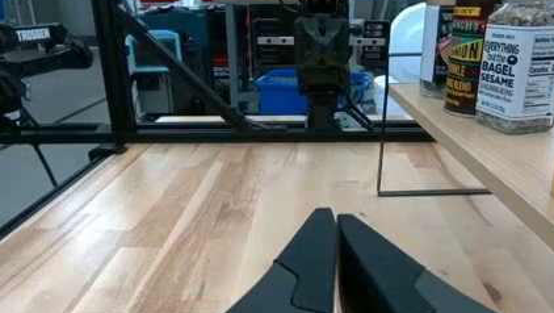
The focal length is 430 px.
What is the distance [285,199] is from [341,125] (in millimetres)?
280

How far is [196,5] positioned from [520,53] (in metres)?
2.569

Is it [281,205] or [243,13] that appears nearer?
[281,205]

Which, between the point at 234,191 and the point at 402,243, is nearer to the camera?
the point at 402,243

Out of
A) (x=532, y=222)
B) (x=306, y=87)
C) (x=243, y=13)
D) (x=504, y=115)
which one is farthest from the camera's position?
(x=243, y=13)

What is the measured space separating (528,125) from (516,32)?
67 millimetres

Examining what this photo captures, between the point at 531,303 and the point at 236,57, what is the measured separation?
2605 millimetres

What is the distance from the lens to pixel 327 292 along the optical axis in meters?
0.065

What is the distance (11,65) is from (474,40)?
0.773 m

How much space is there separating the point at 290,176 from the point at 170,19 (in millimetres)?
2198

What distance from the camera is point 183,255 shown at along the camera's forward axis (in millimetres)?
437

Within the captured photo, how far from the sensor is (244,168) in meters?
0.652

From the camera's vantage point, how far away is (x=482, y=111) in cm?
32.1

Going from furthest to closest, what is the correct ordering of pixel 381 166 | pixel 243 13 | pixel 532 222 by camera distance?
pixel 243 13 → pixel 381 166 → pixel 532 222

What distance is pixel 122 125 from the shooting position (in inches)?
30.83

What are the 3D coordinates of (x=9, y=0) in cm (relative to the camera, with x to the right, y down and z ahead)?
(-262.2, -153.0, 427.7)

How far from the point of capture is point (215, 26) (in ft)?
9.204

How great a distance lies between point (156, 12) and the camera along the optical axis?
255.8cm

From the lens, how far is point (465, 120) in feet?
1.109

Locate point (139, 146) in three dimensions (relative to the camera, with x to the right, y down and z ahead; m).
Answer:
(-0.242, -0.017, 0.764)

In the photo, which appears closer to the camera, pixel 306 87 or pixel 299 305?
pixel 299 305

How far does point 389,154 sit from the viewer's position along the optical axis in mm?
684

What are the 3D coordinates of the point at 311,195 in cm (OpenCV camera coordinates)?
(4.6, 5.0, 55.4)
